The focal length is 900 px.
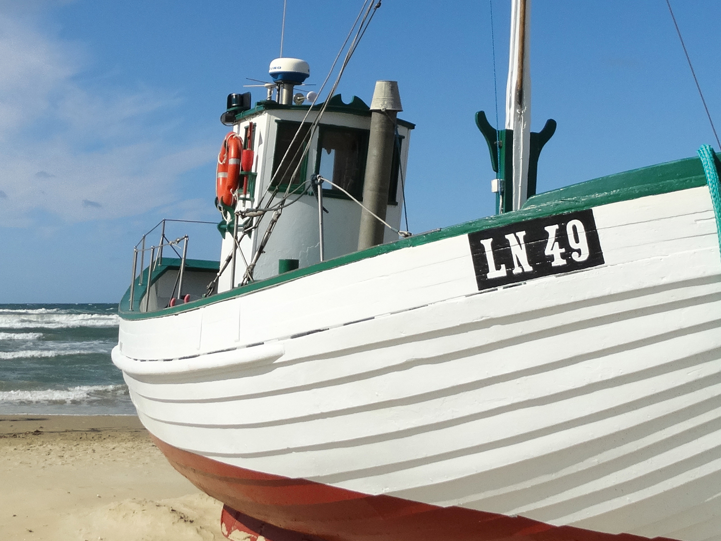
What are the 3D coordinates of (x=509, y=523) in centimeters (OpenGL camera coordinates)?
(69, -119, -431)

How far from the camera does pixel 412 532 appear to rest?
4624 millimetres

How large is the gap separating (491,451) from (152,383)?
2.98m

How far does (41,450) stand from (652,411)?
36.6ft

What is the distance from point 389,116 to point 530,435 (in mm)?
2421

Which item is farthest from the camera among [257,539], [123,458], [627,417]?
[123,458]

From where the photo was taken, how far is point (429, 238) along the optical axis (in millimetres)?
4113

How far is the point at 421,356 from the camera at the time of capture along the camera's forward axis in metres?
4.12

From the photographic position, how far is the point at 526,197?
5.33 m

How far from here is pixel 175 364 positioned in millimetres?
5693

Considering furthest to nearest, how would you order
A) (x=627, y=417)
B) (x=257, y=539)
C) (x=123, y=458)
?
(x=123, y=458) > (x=257, y=539) > (x=627, y=417)

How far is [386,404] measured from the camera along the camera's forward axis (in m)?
4.28

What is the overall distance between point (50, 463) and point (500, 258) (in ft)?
31.2

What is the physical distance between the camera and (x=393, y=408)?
14.0 ft

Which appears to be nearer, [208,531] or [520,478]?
[520,478]

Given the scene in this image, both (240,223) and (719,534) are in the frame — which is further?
(240,223)

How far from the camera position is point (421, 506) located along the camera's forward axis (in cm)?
445

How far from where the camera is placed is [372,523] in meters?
4.73

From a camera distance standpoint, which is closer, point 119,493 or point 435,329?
point 435,329

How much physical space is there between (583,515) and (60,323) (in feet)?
162

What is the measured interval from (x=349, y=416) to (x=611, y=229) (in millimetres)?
1528

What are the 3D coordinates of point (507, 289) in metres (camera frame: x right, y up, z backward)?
(0.62, -0.08, -3.94)

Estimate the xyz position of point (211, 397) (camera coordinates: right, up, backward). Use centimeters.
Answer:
(-90, -76, -536)
